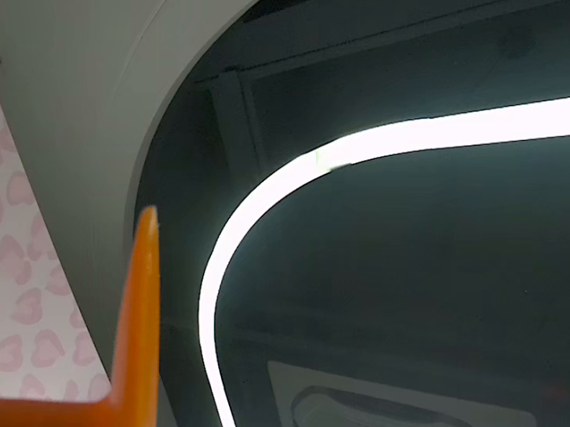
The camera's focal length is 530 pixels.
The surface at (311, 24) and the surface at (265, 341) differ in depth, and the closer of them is the surface at (311, 24).
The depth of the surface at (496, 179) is 1.92 metres.
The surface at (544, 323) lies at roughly 2.01 metres from the camera.
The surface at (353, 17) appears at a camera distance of 2.05 metres.
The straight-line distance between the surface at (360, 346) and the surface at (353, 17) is 1.14 metres.
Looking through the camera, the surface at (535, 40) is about 1.99 metres away.
